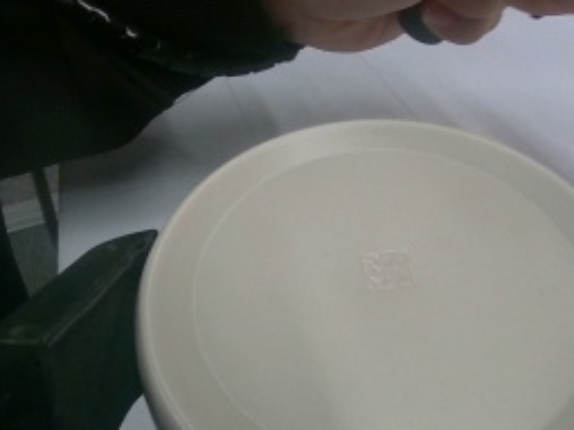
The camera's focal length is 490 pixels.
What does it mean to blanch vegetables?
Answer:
Boil briefly, then cool in ice water
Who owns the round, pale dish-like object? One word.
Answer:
Unknown
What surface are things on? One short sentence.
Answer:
Things are on a smooth white surface.
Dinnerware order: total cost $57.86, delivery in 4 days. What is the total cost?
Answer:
$57.86
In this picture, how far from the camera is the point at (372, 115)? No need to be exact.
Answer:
around 11 inches
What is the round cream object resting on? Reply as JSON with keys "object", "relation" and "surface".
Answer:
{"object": "round cream object", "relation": "on", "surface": "white surface"}
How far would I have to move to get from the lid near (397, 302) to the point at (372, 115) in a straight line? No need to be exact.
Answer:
around 9 inches
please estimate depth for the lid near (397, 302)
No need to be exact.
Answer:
around 3 inches
